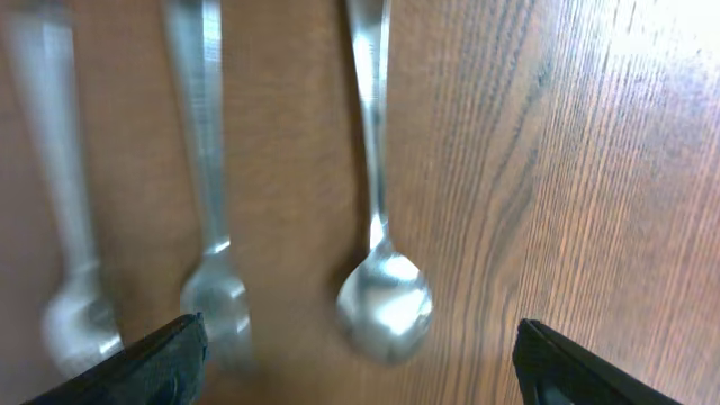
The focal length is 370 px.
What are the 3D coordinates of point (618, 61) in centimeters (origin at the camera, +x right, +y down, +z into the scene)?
(10.3, -5.5, 14.2)

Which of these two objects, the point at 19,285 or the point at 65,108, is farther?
the point at 19,285

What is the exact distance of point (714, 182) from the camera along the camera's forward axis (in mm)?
150

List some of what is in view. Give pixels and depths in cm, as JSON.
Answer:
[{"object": "spoon", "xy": [387, 299], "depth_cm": 16.7}]

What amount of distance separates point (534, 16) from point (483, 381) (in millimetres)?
164

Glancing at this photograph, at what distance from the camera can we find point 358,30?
0.475 ft

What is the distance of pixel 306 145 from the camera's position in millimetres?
156

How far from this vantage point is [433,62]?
0.480 feet

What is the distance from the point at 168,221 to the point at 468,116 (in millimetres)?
141

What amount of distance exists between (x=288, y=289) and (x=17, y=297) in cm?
13.8

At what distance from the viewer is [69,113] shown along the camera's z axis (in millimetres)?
158

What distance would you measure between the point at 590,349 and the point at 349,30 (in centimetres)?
17.9

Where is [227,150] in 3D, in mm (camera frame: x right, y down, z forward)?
(-56, -22, 159)

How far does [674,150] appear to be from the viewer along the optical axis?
0.148 m

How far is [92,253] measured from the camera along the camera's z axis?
6.82 inches

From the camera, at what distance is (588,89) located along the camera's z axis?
14.5cm
